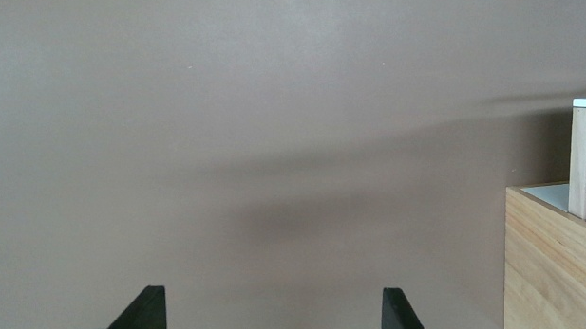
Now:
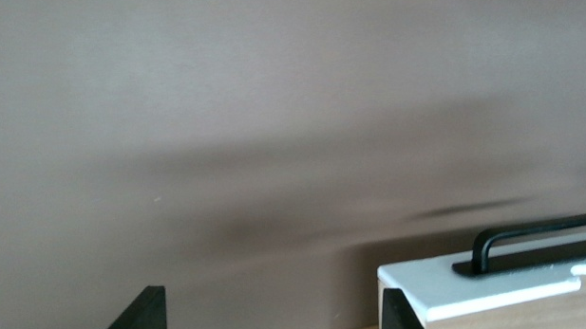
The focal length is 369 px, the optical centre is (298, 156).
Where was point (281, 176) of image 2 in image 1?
[474, 48]
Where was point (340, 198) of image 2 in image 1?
[522, 69]
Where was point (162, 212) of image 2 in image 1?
[383, 74]
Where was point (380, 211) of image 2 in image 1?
[557, 82]
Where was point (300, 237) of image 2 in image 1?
[486, 100]
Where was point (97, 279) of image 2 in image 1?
[335, 122]
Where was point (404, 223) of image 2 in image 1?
[579, 94]
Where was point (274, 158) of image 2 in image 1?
[470, 32]
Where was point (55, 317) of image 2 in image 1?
[307, 147]
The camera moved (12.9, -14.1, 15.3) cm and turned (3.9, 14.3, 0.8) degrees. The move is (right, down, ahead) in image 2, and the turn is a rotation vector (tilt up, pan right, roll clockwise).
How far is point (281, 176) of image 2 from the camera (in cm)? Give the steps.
In image 1: (474, 48)
Lens distortion: small
Corrected for the turn = (474, 48) rotated by (-3.9, -14.3, -0.8) degrees = (368, 81)
Shift in y = 81 - 176 = -95 px
Pixels from centre = 81 - 156 = -75 px
Depth = (focal length * move down - pixels from centre * move ahead) / shift = (369 * (-14.1) - (-75) * 15.3) / (-95) = (-5202.9 - (-1147.5)) / (-95) = -4055.4 / (-95) = 42.7 cm
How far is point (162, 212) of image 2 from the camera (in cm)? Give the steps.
In image 1: (383, 74)
Lens distortion: small
Corrected for the turn = (383, 74) rotated by (-3.9, -14.3, -0.8) degrees = (288, 101)
Shift in x = 288 - 162 = 126 px
Pixels from centre = 288 - 298 = -10 px
Depth = (focal length * move right - pixels from centre * move ahead) / shift = (369 * 12.9 - (-10) * 15.3) / 126 = (4760.1 - (-153)) / 126 = 4913.1 / 126 = 39.0 cm
